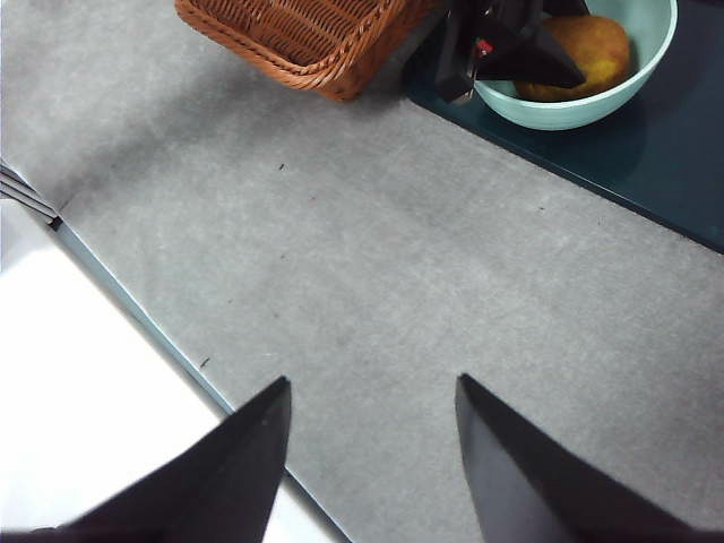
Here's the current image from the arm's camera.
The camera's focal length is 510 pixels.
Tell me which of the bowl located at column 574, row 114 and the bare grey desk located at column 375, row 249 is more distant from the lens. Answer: The bare grey desk.
